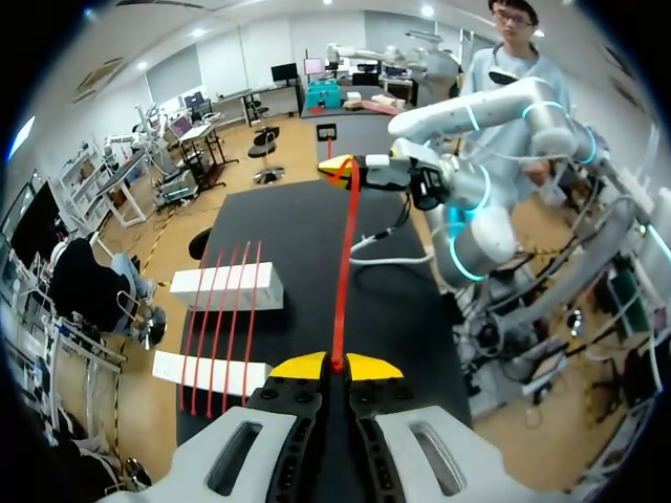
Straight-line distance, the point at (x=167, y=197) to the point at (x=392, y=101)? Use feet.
Approximately 9.0 ft
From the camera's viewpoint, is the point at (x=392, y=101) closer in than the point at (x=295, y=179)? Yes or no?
Yes
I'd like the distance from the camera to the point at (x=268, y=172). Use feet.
Approximately 7.5 ft
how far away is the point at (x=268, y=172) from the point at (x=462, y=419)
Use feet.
Approximately 8.5 ft
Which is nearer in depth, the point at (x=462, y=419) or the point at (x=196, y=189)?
The point at (x=462, y=419)
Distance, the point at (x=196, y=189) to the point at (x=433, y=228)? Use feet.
Approximately 9.0 ft
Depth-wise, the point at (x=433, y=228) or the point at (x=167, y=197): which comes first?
The point at (x=433, y=228)
